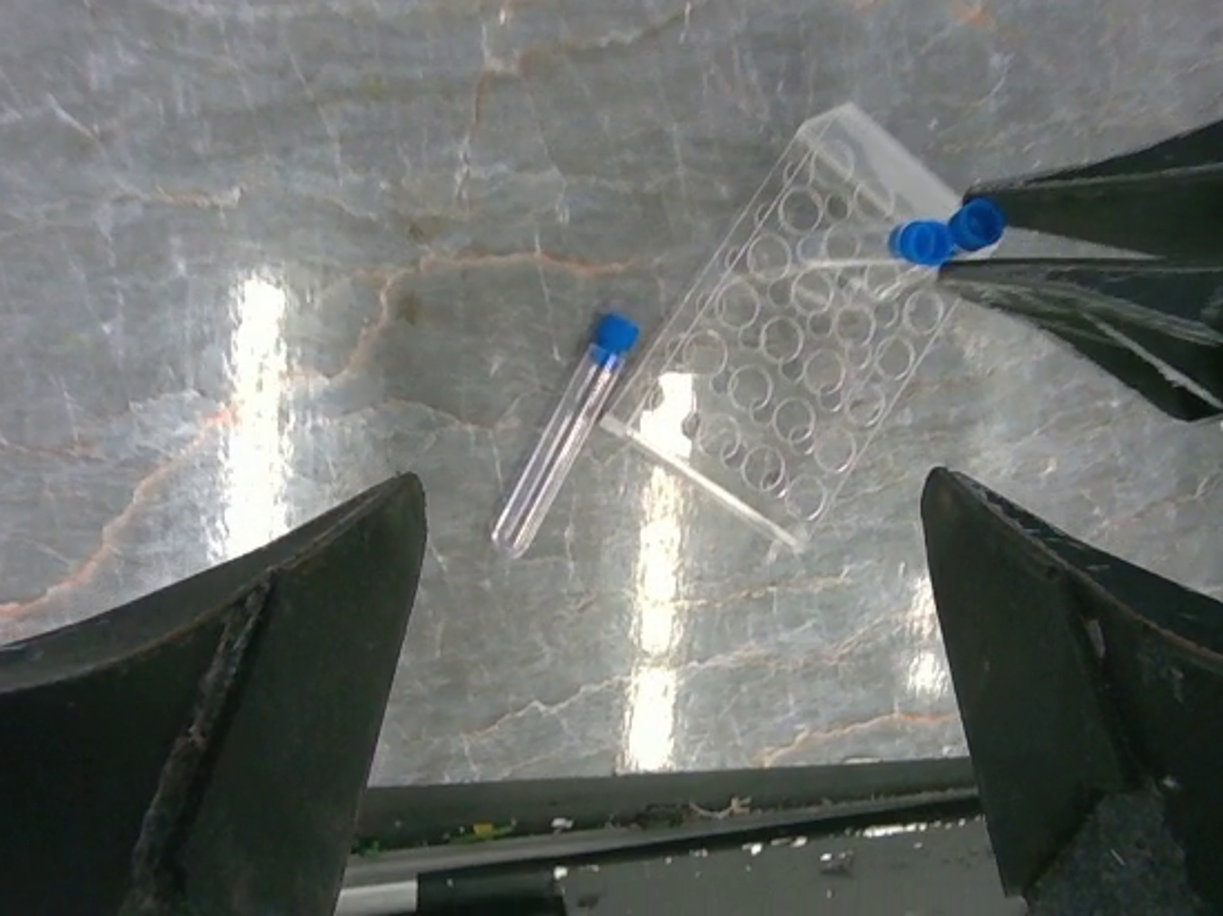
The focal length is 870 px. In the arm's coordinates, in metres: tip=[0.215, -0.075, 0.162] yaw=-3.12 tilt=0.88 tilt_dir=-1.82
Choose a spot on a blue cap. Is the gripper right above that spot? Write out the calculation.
Blue cap: pixel (977, 225)
Spot straight below the gripper: (538, 424)
Gap right in the picture ≈ 0.109 m
Gap up in the picture ≈ 0.060 m
Picture right, in the arm's axes = (cos(yaw), sin(yaw)) = (cos(-3.12), sin(-3.12)) = (-1.000, -0.022)
Picture up, in the arm's axes = (-sin(yaw), cos(yaw)) = (0.022, -1.000)
Move = gap right · picture right + gap up · picture up = 0.109 · (-1.000, -0.022) + 0.060 · (0.022, -1.000) = (-0.108, -0.062) m
New position = tip + move = (0.215, -0.075) + (-0.108, -0.062) = (0.107, -0.137) m
Length of the move = √((-0.108)² + (-0.062)²) = 0.125 m
Lined up (within 0.02 m)? 0.125 ≥ 0.02, so no
